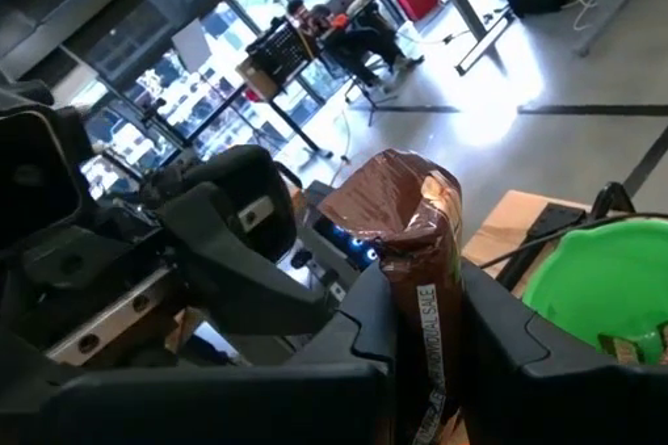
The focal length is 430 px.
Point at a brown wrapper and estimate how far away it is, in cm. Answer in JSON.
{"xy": [394, 205], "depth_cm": 7.2}
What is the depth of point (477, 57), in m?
3.531
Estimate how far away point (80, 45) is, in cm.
386.7
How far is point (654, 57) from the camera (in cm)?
212.4
